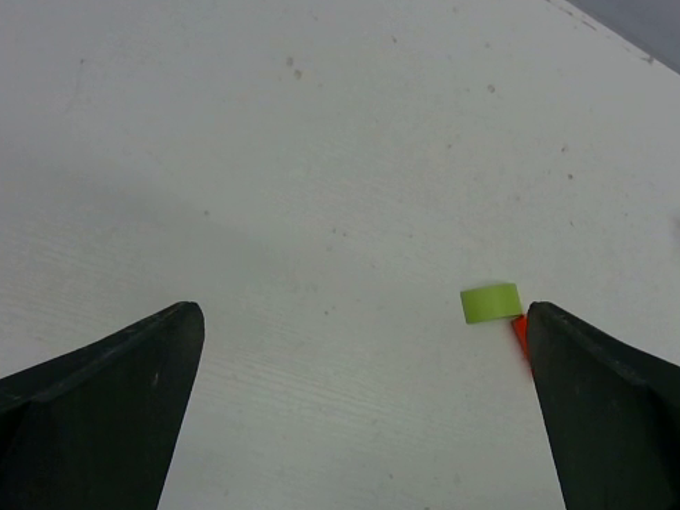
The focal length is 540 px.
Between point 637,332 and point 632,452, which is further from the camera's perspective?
point 637,332

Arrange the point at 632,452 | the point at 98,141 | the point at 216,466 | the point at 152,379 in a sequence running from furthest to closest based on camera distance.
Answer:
the point at 98,141
the point at 216,466
the point at 152,379
the point at 632,452

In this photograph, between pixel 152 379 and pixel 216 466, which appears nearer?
pixel 152 379

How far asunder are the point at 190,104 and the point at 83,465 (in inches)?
12.33

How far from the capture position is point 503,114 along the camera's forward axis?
46.8cm

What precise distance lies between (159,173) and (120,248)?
5.4cm

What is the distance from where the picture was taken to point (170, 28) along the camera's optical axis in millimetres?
383

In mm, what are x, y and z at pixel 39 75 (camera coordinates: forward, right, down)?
(345, -184, -110)

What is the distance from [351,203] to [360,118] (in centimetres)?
7.2

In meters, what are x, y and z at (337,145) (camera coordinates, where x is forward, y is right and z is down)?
(0.401, -0.001, -0.081)

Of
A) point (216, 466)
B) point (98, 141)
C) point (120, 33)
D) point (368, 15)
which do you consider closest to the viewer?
point (216, 466)

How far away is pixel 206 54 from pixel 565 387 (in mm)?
351

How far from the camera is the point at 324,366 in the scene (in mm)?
353

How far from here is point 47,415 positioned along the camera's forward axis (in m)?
0.087

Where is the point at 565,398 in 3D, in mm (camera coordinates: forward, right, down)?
(115, 50, 32)

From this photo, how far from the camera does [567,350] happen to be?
0.115m

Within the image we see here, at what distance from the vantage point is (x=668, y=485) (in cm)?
7.2

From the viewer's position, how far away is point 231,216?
36.0cm

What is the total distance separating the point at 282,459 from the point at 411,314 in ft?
0.425

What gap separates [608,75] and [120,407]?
0.576m

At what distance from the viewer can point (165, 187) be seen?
0.351 m

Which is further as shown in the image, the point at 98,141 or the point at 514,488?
the point at 514,488

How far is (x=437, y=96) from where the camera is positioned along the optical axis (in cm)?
44.7
